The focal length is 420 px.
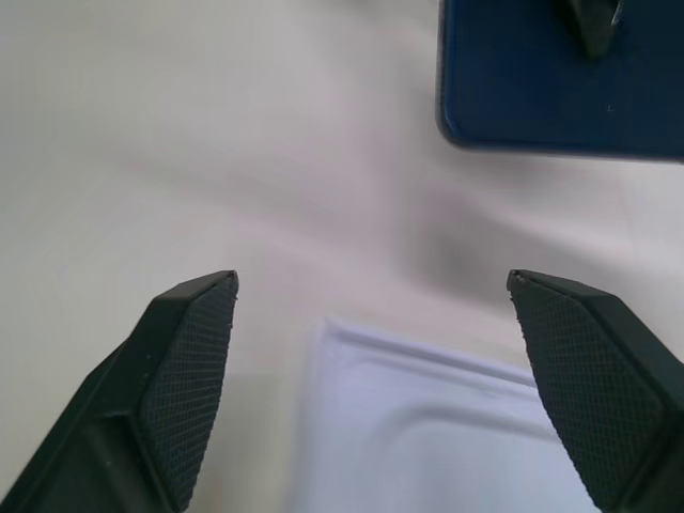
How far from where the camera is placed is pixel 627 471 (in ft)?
0.20

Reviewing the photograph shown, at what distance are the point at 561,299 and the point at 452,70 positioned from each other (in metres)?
0.08

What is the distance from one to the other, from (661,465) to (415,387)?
0.264 feet

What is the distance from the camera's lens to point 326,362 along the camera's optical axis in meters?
0.13

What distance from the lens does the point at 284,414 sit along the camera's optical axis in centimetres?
11.3

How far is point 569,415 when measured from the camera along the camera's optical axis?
0.249 feet

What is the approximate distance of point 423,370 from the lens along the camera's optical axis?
5.46 inches

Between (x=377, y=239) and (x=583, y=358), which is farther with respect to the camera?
(x=377, y=239)

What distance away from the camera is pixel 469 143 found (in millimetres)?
125

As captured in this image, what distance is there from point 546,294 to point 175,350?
2.79 inches

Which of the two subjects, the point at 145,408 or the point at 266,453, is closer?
the point at 145,408

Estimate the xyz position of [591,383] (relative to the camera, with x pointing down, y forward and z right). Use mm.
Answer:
(21, 70, 43)

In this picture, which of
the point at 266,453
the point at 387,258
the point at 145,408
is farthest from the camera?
the point at 387,258

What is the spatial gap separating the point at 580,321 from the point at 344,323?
7.6 cm

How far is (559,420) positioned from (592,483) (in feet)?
0.04

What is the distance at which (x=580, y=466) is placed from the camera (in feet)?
0.24

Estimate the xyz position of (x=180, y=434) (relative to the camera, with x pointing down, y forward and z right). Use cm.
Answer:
(2.8, 6.7, -2.5)

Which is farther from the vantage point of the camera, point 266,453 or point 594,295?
point 266,453

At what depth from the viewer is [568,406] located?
76mm

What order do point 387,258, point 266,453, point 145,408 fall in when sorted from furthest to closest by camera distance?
point 387,258, point 266,453, point 145,408

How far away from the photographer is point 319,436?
0.12 m

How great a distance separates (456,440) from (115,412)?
0.343ft

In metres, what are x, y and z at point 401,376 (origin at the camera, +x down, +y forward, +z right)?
(0.039, 0.135, 0.021)
